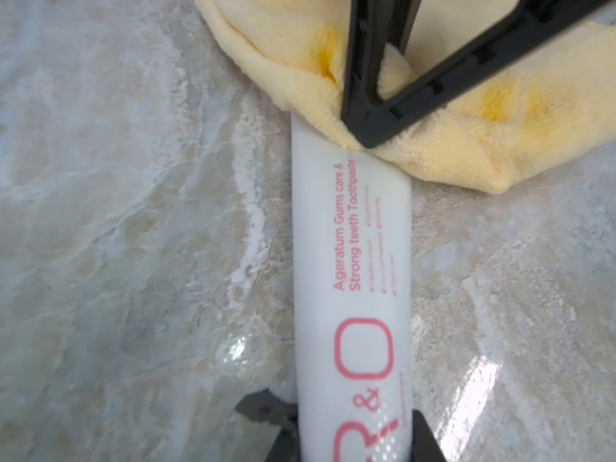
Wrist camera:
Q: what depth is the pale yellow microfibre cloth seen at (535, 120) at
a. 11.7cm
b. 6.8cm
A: a. 11.7cm
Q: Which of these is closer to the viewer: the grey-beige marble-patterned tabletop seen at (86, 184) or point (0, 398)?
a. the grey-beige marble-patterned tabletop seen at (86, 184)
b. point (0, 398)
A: b. point (0, 398)
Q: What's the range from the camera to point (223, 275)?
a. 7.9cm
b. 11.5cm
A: b. 11.5cm
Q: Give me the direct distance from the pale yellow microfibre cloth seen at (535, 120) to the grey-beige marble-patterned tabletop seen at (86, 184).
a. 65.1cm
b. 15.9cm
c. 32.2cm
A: b. 15.9cm
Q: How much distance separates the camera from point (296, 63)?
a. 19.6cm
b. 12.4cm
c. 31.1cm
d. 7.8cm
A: b. 12.4cm
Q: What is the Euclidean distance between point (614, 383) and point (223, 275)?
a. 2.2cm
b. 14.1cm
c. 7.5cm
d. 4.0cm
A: b. 14.1cm
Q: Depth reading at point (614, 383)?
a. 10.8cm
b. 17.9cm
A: a. 10.8cm
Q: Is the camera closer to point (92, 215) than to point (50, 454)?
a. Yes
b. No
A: b. No
